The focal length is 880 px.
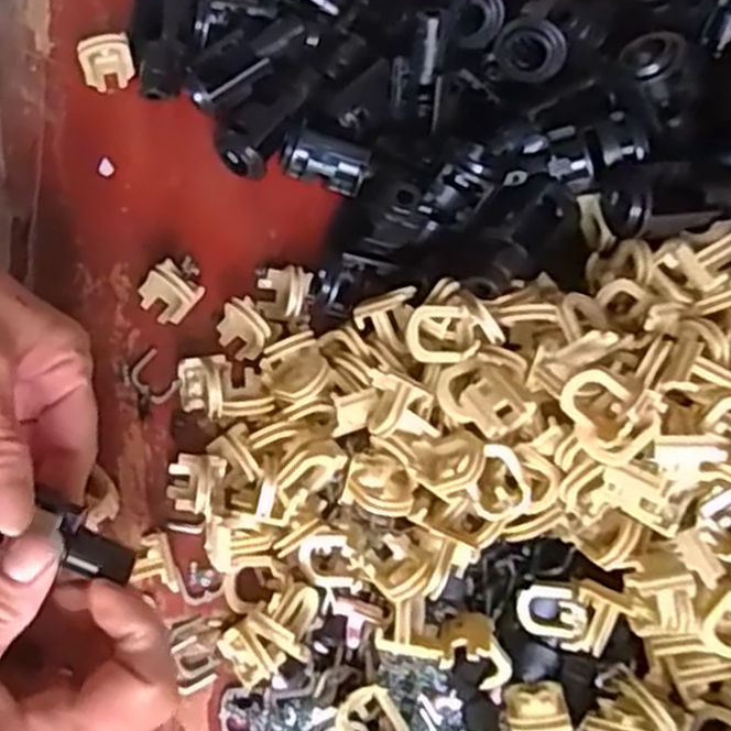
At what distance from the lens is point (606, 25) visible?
368 millimetres

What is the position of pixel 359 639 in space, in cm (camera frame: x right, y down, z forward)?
(-0.6, 10.1, 34.4)

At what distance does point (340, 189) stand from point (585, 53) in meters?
0.108

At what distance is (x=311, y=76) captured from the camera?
365 mm

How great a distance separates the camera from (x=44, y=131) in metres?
0.348

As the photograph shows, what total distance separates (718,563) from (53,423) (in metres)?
0.245

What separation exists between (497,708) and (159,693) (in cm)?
16.4

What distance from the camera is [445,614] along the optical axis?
0.360 m

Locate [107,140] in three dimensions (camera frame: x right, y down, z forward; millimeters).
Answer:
(-110, -97, 355)

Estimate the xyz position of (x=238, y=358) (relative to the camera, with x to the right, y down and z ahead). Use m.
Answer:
(-0.054, -0.004, 0.357)

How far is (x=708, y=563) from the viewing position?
0.360m

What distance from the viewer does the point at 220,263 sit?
14.27 inches

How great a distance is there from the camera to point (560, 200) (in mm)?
366

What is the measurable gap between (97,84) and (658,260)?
0.766 ft

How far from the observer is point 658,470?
13.27 inches

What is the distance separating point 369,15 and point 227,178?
103mm

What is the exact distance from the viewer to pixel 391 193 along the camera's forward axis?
1.098 ft
